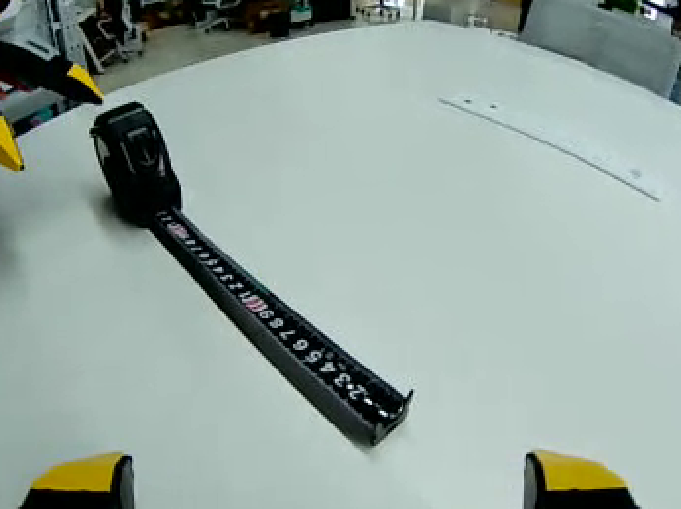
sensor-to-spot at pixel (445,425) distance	183 millimetres.
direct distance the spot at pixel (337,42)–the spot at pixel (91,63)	3883 millimetres.
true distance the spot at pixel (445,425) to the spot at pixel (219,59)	724 millimetres.
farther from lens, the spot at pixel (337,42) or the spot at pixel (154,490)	The spot at pixel (337,42).
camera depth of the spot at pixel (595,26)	803 millimetres.
